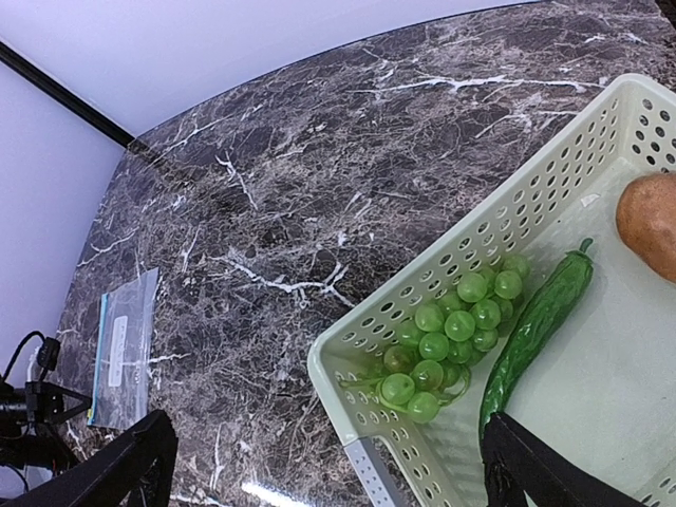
Q1. how far are the fingertips from the basket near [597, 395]?
A1. 19.6 centimeters.

Q2. Straight-line distance, gripper fingertips to the green vegetable near [552, 303]?
A2. 17.2 centimeters.

